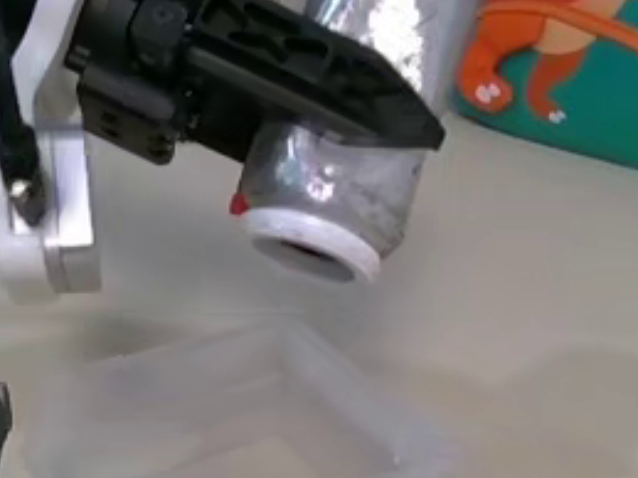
<question>Assess if the surface at (289, 459) is at a larger distance from the camera than the surface at (390, 222).</question>
<answer>yes</answer>
<question>Assess if the surface at (117, 466) is at a larger distance from the camera than the surface at (309, 225).</question>
<answer>yes</answer>
<question>Assess if the surface at (422, 385) is at a larger distance from the camera than the surface at (6, 193).</question>
<answer>yes</answer>
<question>How far does the surface at (139, 50) lie from the point of view of this shot (centimetres)?</question>
<answer>26.5 cm</answer>
